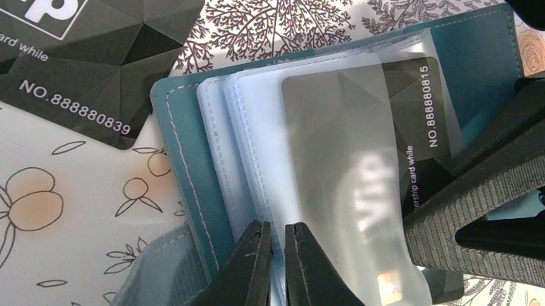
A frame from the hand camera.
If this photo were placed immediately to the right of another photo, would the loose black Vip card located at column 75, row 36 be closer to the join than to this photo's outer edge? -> Yes
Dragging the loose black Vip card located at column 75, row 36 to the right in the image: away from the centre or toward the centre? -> Toward the centre
